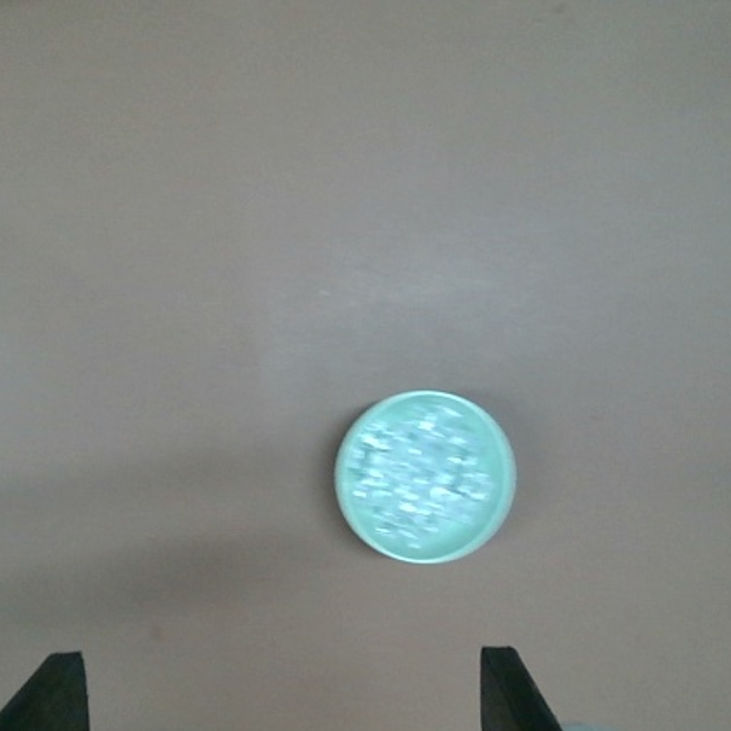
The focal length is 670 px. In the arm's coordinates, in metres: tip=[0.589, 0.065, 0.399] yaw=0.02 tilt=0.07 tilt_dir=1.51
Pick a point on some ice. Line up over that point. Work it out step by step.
Ice: at (424, 470)
Spot straight below the gripper: (309, 464)
Offset right in the picture: about 0.093 m
Offset up in the picture: about -0.003 m
Picture right, in the arm's axes = (cos(yaw), sin(yaw)) = (cos(0.02), sin(0.02)) = (1.000, 0.020)
Picture up, in the arm's axes = (-sin(yaw), cos(yaw)) = (-0.020, 1.000)
Move = offset right * picture right + offset up * picture up = 0.093 * (1.000, 0.020) + (-0.003) * (-0.020, 1.000) = (0.093, -0.001) m
Target = tip + move = (0.589, 0.065) + (0.093, -0.001) = (0.682, 0.064) m
Distance to move = sqrt(0.093^2 + (-0.001)^2) = 0.093 m
Lined up to begin with (within 0.02 m)? 0.093 >= 0.02, so no
